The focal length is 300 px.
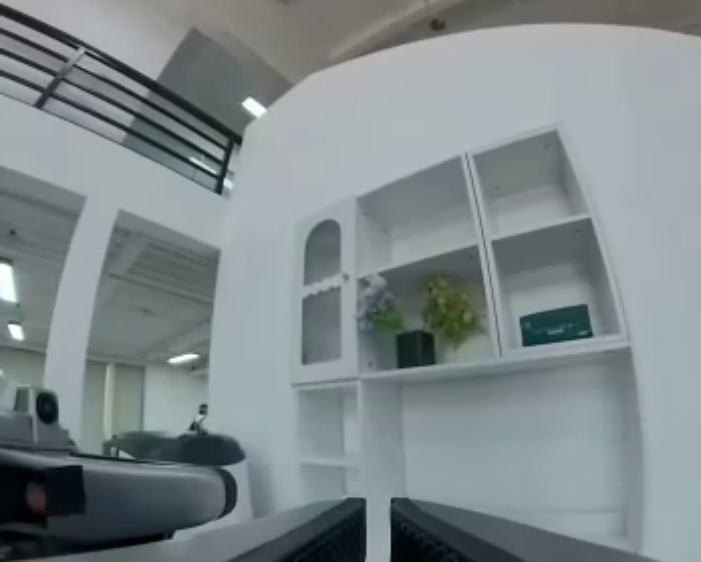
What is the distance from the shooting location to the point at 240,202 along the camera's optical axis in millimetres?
2288

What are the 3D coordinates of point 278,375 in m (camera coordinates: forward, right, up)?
(1.414, -0.353, -0.446)

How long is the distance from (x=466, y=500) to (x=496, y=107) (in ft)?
4.997

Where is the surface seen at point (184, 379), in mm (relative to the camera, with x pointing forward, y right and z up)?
(5937, -3588, -1960)

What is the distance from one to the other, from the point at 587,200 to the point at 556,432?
0.627 meters

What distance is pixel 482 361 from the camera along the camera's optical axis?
2.159 feet

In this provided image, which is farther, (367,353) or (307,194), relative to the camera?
(307,194)

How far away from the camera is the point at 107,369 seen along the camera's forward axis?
5217 millimetres

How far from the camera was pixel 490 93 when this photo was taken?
123.2 cm

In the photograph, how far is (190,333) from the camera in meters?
4.158

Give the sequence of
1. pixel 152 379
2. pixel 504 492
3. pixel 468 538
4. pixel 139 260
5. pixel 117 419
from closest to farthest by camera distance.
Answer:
pixel 468 538 < pixel 504 492 < pixel 139 260 < pixel 117 419 < pixel 152 379

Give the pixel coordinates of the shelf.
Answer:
(490, 357)

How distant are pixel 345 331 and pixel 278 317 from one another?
28.29 inches

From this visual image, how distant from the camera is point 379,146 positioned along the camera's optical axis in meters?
1.527

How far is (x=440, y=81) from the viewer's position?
57.24 inches

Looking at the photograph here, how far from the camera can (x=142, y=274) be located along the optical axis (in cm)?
263.0

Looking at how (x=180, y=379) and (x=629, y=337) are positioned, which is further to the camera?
(x=180, y=379)

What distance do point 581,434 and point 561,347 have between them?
324 millimetres
